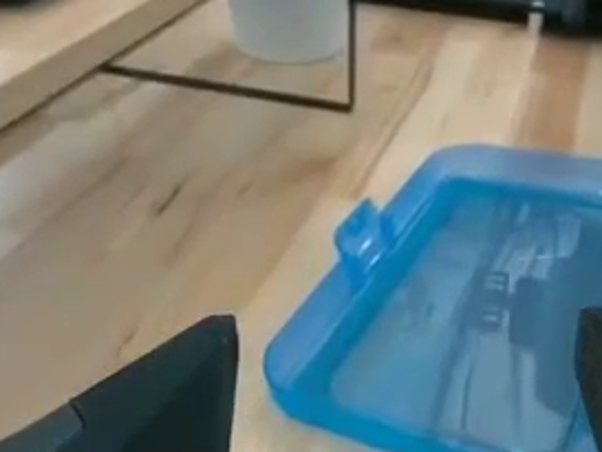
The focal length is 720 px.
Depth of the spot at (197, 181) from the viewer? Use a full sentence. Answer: Along the camera's viewing axis, the spot at (197, 181) is 16.7in out.
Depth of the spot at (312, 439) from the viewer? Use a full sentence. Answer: Along the camera's viewing axis, the spot at (312, 439) is 10.9in out.
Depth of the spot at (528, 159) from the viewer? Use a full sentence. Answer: Along the camera's viewing axis, the spot at (528, 159) is 15.8in out.
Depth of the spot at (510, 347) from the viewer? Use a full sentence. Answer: Along the camera's viewing axis, the spot at (510, 347) is 12.3in out.
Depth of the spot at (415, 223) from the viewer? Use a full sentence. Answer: Along the camera's viewing axis, the spot at (415, 223) is 14.9in out.
